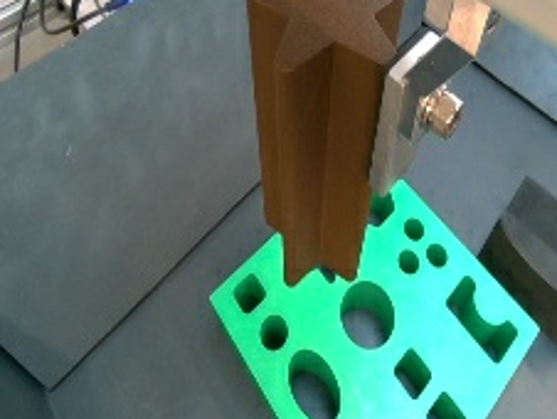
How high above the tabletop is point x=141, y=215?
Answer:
5.1 cm.
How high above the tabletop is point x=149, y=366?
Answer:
0.0 cm.
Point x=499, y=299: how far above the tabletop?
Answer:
5.0 cm.
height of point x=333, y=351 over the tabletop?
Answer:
4.9 cm.
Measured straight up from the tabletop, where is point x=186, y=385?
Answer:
0.0 cm.
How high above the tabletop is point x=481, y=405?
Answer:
5.0 cm.
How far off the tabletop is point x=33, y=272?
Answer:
7.6 cm.
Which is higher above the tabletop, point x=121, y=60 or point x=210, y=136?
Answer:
Point x=121, y=60.
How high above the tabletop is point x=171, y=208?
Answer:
3.9 cm.
